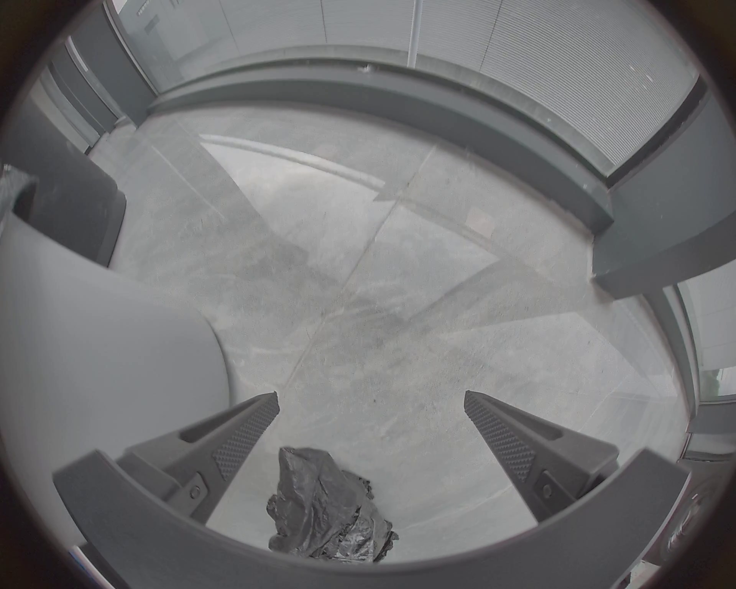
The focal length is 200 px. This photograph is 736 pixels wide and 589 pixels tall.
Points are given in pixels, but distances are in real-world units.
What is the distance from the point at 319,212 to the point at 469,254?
0.541ft

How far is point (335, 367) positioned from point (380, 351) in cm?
4.4

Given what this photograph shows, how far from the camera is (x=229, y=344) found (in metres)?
0.18

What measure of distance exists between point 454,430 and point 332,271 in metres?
0.20

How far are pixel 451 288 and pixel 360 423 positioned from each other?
0.15m

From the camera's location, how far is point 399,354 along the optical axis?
177 mm

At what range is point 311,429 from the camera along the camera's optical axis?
0.17 meters

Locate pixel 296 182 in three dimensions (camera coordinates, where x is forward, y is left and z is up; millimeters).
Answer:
(214, 85, 137)

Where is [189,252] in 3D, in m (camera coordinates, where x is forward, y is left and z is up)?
(0.201, 0.228, 0.056)

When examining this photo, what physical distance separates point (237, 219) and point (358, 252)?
0.516ft

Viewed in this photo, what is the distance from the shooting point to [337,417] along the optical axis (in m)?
0.17

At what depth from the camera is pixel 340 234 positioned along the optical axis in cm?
19.9

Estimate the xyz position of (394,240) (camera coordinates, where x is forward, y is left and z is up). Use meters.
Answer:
(0.196, -0.028, 0.056)

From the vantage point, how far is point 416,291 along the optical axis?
0.18 metres

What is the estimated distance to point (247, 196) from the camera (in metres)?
0.21

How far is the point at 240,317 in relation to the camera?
18.8 centimetres

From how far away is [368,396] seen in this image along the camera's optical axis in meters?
0.17

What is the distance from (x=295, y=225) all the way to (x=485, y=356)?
0.24 metres
